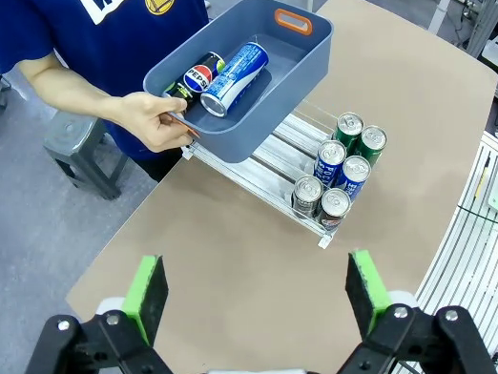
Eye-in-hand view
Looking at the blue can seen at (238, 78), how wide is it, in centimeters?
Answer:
4.4cm.
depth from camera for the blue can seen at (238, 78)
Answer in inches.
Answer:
20.8in.
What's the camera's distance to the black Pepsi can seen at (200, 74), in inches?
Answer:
21.2in.
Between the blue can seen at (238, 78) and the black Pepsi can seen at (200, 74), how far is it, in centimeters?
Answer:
6.2cm.
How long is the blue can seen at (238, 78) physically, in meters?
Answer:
0.139m.
